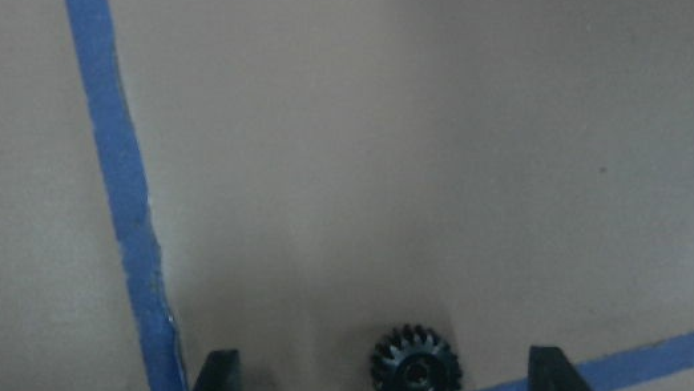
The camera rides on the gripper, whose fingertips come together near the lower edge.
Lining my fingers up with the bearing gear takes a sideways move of 8 mm right.
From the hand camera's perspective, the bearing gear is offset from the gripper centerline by 3 mm up.
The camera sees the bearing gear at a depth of 157 mm.
